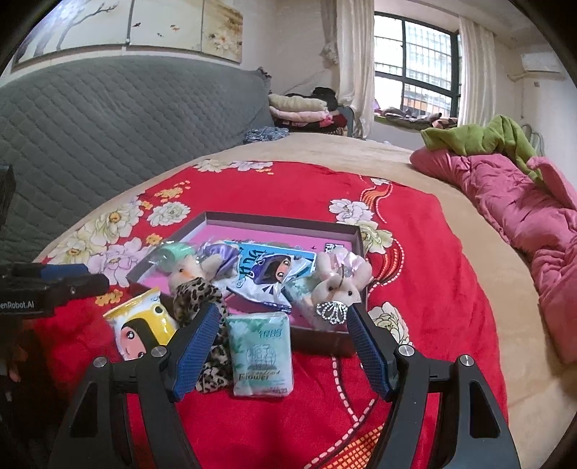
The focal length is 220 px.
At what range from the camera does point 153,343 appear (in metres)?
0.173

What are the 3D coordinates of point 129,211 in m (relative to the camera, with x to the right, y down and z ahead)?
(-0.380, -0.087, 0.445)

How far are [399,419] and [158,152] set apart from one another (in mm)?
969

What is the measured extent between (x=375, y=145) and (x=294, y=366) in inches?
60.44

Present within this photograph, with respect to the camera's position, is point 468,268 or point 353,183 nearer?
point 468,268

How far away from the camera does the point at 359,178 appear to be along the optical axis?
61.1 centimetres

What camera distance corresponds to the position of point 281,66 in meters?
2.060

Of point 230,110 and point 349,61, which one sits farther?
point 349,61

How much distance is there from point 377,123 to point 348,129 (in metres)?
0.444

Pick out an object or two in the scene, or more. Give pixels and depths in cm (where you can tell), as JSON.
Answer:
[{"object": "shallow box", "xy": [252, 219], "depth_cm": 40.6}, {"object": "green tissue pack", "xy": [261, 355], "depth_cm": 16.5}, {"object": "pink-beige plush", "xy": [339, 285], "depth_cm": 19.3}, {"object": "purple packet", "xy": [267, 278], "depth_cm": 25.7}, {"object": "pink duvet", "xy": [523, 209]}, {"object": "leopard-print scrunchie", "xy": [202, 299]}]

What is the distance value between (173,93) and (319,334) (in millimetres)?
1057

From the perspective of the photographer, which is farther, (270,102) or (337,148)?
(270,102)

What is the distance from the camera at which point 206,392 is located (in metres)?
0.167

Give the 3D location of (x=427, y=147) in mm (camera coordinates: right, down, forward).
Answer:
(656, -461, 794)

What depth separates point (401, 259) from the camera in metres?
0.330

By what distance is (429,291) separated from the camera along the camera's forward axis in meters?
0.273

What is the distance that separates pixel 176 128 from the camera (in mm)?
792

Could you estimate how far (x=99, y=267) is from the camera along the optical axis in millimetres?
293
